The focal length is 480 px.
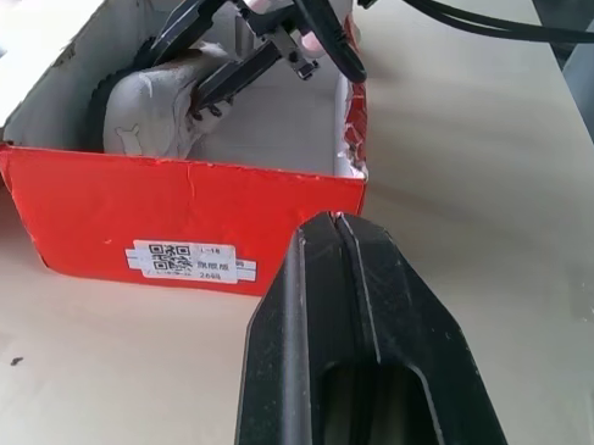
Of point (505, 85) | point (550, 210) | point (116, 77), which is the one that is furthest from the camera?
point (505, 85)

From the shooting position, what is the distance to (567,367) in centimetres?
21.6

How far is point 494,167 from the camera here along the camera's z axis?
0.309 m

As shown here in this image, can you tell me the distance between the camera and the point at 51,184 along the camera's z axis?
7.04 inches

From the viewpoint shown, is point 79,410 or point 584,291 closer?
point 79,410

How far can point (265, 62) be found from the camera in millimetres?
244

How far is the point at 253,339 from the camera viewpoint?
6.8cm

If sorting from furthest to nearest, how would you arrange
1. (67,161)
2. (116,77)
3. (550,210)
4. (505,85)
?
(505,85) > (550,210) > (116,77) > (67,161)

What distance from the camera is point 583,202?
29.2cm

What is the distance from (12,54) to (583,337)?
0.290 metres

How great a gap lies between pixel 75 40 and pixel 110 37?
4.2 cm

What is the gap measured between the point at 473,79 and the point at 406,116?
0.088 metres

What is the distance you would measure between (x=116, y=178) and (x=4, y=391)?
0.312ft

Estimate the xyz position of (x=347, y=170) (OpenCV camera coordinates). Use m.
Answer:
(0.020, -0.021, 0.193)

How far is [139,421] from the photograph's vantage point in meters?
0.183

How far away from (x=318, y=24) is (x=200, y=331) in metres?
0.139

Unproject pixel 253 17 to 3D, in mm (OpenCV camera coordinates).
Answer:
(-20, -95, 219)

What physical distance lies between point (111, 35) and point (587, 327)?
28.4cm

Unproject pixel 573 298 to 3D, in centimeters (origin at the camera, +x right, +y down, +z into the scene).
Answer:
(14.0, 3.8, 24.3)

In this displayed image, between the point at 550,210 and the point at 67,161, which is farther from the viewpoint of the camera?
the point at 550,210

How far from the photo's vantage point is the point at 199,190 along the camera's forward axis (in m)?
0.179

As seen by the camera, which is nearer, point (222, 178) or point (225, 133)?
point (222, 178)

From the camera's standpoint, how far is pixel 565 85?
1.274ft
